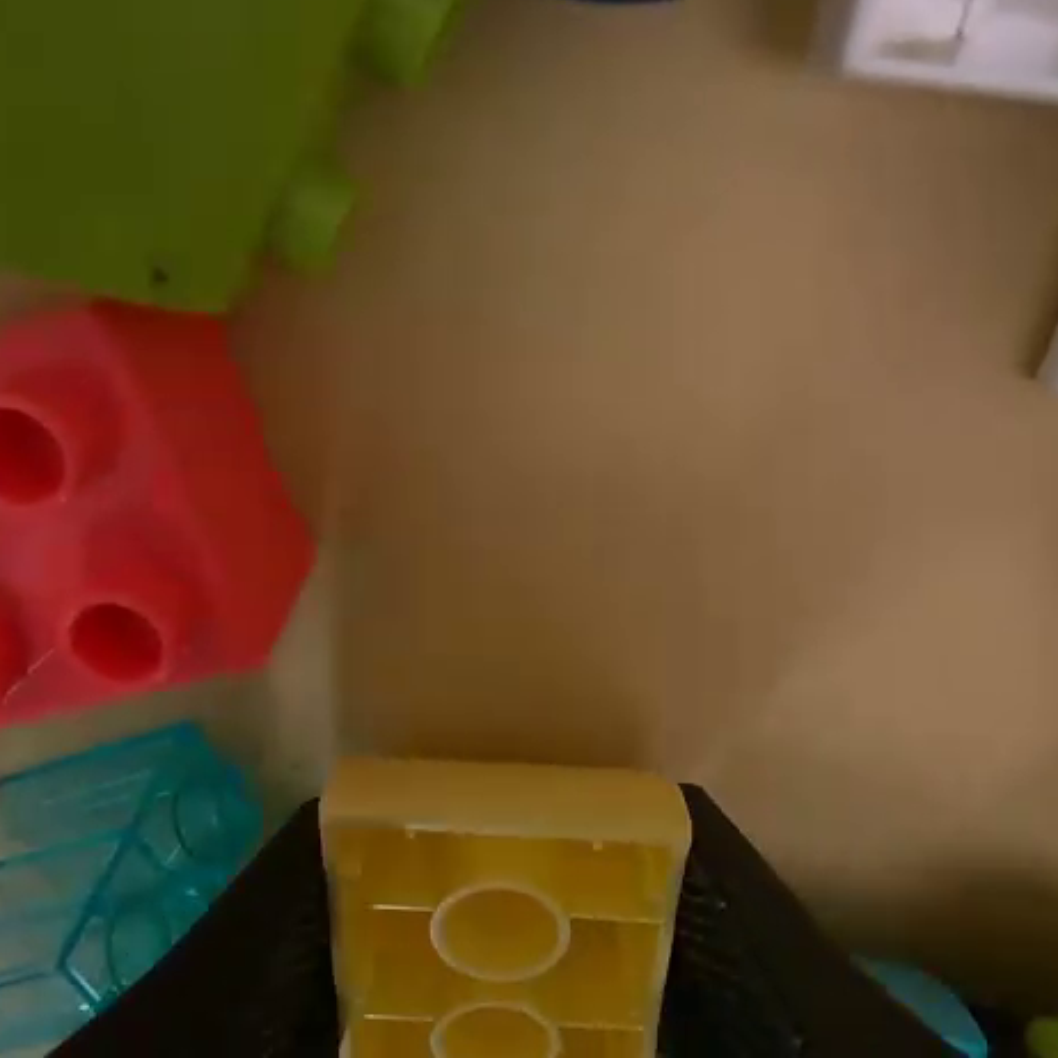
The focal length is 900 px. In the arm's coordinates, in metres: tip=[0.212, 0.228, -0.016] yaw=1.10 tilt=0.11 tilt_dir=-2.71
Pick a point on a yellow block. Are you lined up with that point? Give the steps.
Yellow block: pixel (502, 930)
Spot straight below the gripper: (507, 841)
Gap right in the picture ≈ 0.001 m
Gap up in the picture ≈ 0.000 m
Picture right, in the arm's axes = (cos(yaw), sin(yaw)) = (cos(1.10), sin(1.10)) = (0.454, 0.891)
Picture up, in the arm's axes = (-sin(yaw), cos(yaw)) = (-0.891, 0.454)
Move = gap right × picture right + gap up × picture up = 0.001 × (0.454, 0.891) + 0.000 × (-0.891, 0.454) = (0.000, 0.001) m
New position = tip + move = (0.212, 0.228) + (0.000, 0.001) = (0.212, 0.229) m
Length of the move = √(0.000² + 0.001²) = 0.001 m
Lined up (within 0.02 m)? 0.001 < 0.02, so yes
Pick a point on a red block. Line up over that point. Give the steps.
Red block: pixel (60, 509)
Spot straight below the gripper: (507, 841)
Gap right in the picture ≈ -0.033 m
Gap up in the picture ≈ 0.043 m
Picture right, in the arm's axes = (cos(yaw), sin(yaw)) = (cos(1.10), sin(1.10)) = (0.454, 0.891)
Picture up, in the arm's axes = (-sin(yaw), cos(yaw)) = (-0.891, 0.454)
Move = gap right × picture right + gap up × picture up = -0.033 × (0.454, 0.891) + 0.043 × (-0.891, 0.454) = (-0.053, -0.010) m
New position = tip + move = (0.212, 0.228) + (-0.053, -0.010) = (0.159, 0.218) m
Length of the move = √((-0.053)² + (-0.010)²) = 0.054 m
Lined up before moving (within 0.02 m)? 0.054 ≥ 0.02, so no
